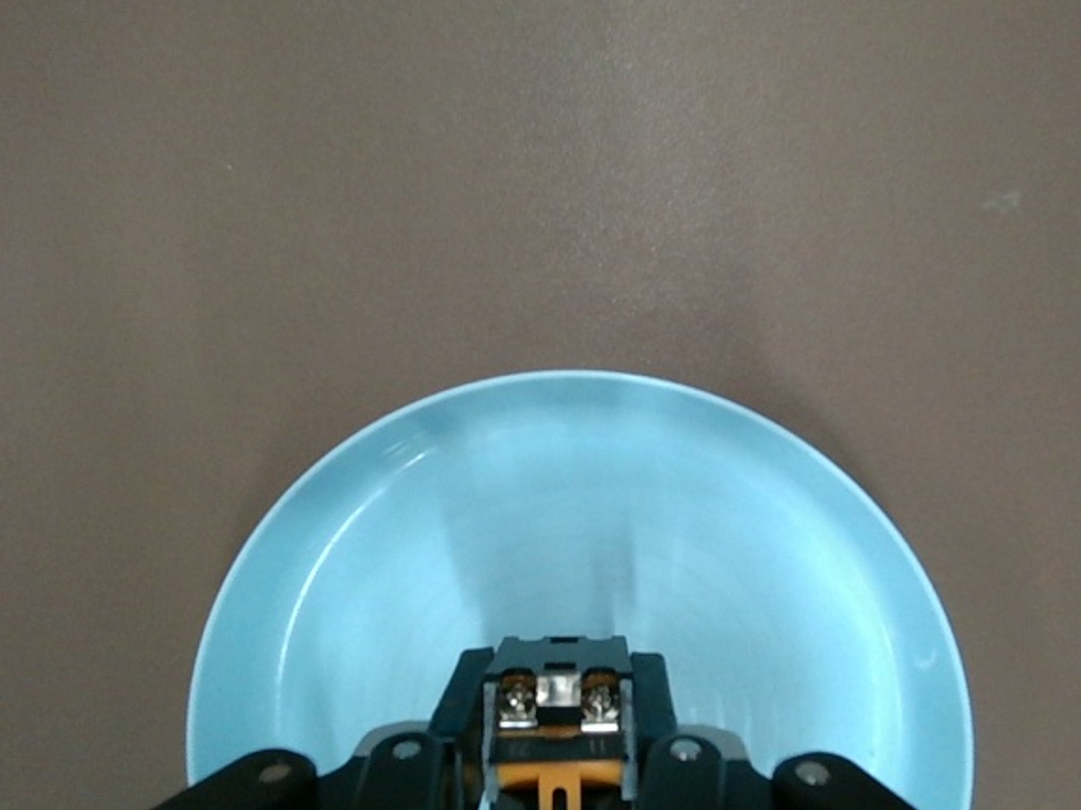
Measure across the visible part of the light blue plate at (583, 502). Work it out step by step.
Actual size ≈ 16.6 cm
Edges: (236, 563), (944, 616)
Size in pixels = √((944 - 236)² + (616 - 563)²) = 710 px
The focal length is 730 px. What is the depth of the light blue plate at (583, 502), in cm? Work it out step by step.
Depth = focal length · actual size / size in pixels = 730 · 16.6 / 710 = 17.1 cm
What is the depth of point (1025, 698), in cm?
18.8
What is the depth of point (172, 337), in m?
0.185
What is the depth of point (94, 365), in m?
0.186
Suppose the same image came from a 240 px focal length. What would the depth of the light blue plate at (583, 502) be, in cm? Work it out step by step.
Depth = focal length · actual size / size in pixels = 240 · 16.6 / 710 = 5.6 cm
